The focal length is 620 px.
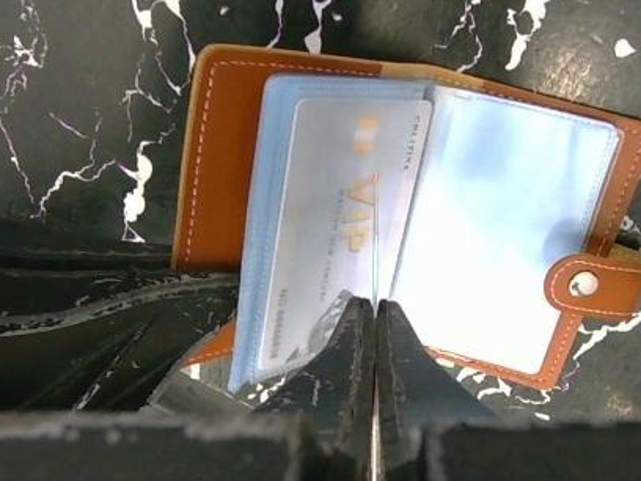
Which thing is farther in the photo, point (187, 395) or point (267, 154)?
point (187, 395)

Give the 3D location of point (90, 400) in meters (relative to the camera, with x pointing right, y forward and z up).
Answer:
(-0.058, 0.161, -0.040)

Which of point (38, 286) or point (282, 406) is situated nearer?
point (282, 406)

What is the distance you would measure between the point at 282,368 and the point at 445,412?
0.355 feet

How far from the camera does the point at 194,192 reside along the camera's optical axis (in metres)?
0.164

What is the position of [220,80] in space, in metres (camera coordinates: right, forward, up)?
(-0.024, 0.151, 0.038)

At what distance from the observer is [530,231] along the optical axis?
0.201m

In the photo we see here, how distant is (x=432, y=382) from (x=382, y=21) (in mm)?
141

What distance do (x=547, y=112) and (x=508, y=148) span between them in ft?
0.054

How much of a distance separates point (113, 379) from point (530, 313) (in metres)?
0.136

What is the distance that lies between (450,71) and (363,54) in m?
0.030

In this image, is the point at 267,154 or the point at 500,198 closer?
the point at 267,154

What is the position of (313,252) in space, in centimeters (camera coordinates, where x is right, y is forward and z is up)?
(-0.2, 17.5, -0.3)

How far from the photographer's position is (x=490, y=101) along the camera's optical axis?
18.9cm

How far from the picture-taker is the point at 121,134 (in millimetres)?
239

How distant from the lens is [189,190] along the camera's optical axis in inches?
6.42

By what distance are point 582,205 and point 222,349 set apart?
0.126 meters

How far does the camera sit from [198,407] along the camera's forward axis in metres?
0.280

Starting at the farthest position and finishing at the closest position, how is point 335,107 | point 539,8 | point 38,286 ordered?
point 539,8 > point 335,107 > point 38,286

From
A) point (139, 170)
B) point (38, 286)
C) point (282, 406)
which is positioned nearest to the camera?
point (282, 406)

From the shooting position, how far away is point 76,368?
0.158 metres

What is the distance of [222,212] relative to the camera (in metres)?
0.169

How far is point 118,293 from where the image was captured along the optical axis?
0.151 meters
